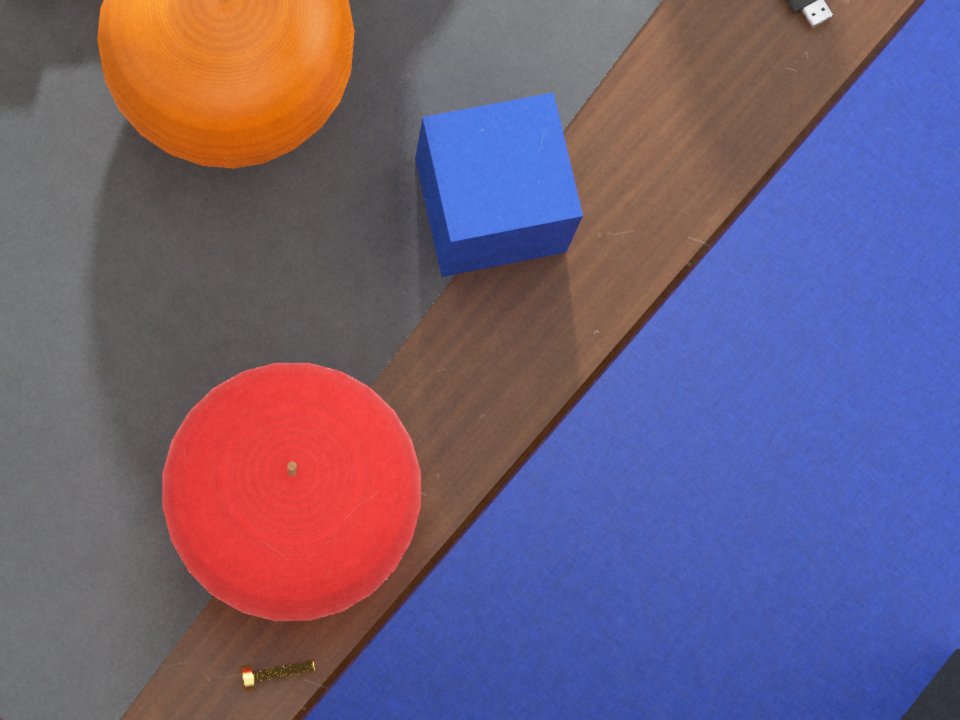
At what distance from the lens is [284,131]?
2.198 ft

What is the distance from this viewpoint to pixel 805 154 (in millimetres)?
1663

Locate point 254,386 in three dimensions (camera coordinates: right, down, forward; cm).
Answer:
(-6.4, 0.7, 64.1)

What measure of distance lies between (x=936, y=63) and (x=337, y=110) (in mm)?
1048

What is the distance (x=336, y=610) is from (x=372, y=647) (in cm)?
92.2

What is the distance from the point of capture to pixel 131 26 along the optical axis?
657 millimetres

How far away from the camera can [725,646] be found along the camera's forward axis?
158.2 centimetres

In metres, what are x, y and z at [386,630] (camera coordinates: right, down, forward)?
(-0.064, 0.187, 1.565)

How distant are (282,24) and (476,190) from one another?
0.075 metres

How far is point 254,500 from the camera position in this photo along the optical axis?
62.5 cm

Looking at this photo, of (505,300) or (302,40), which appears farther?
(505,300)

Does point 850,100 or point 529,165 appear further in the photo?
point 850,100

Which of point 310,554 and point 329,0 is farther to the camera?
point 329,0

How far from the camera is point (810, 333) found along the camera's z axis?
1.634 metres

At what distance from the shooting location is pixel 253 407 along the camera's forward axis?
63.5 centimetres

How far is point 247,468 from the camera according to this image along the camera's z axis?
0.627m

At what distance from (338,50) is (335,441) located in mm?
121
